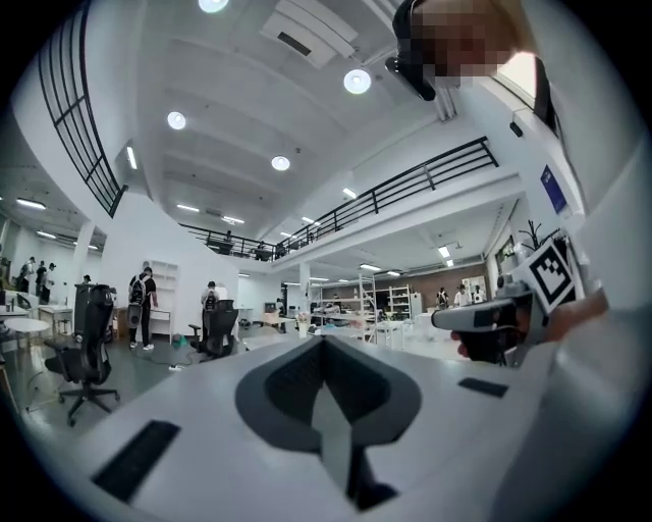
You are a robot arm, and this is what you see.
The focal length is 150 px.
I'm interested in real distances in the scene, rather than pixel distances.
the spot at pixel (263, 289) ↔ the spot at pixel (435, 294) distance - 8.10 m
the spot at pixel (263, 289) depth from viewpoint - 6.98 m
3D distance between the spot at pixel (364, 120) and the spot at pixel (375, 136) - 0.70 m
greater camera distance (the spot at pixel (273, 207), the spot at pixel (453, 277)) - the spot at pixel (273, 207)
the spot at pixel (364, 120) depth (from camera) - 3.53 m
dist the spot at pixel (453, 277) to the spot at pixel (273, 207) - 9.21 m
the spot at pixel (375, 136) z distance from camera - 3.48 m
